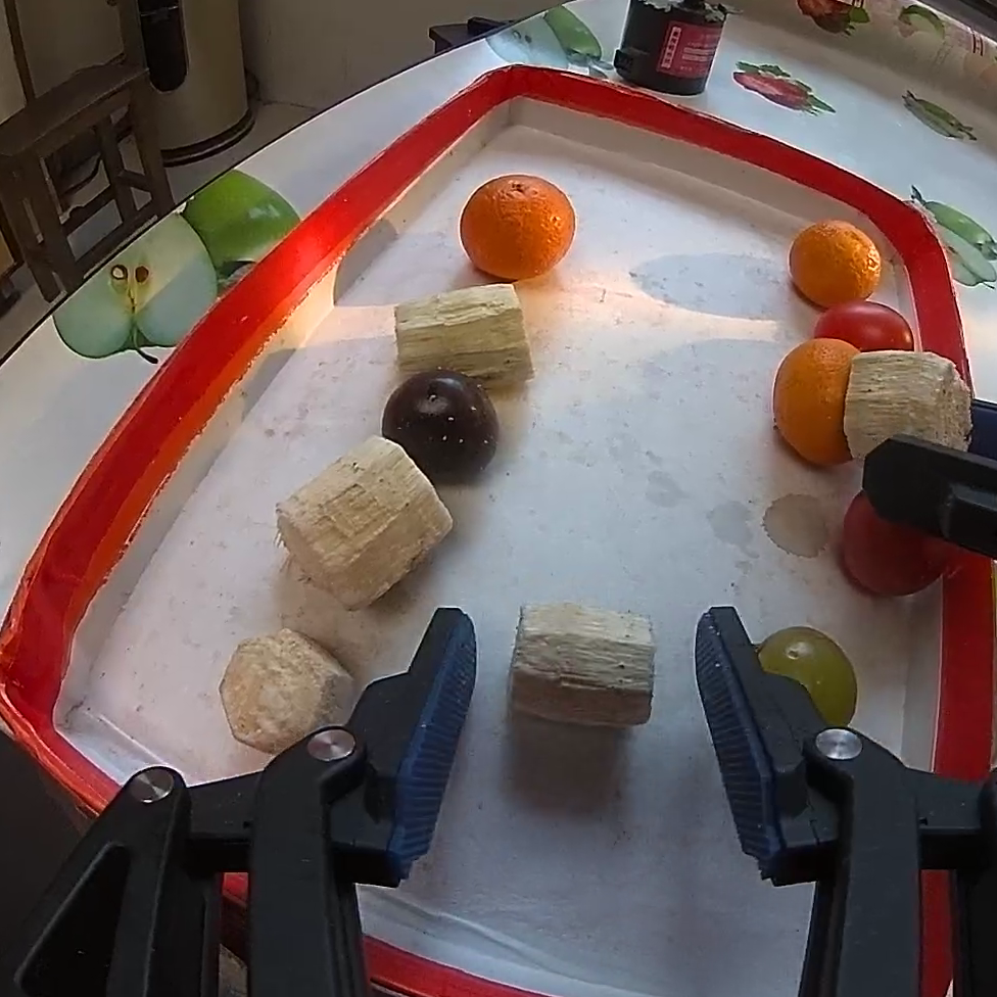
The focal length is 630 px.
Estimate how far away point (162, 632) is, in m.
0.118
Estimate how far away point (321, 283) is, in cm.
17.4
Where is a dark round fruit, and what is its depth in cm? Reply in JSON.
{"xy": [442, 426], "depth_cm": 13.9}
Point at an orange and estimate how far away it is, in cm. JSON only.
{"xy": [516, 227], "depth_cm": 17.9}
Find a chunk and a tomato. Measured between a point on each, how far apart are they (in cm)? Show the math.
Chunk: pixel (582, 678), depth ≈ 11.2 cm
Tomato: pixel (866, 326), depth ≈ 18.2 cm
Gap in the image plane ≈ 12.2 cm
Depth gap = 18.2 - 11.2 = 7.0 cm
Distance = √(gap in the image plane² + depth gap²) = √(12.2² + 7.0²) = 14.1 cm
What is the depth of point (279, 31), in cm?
142.5
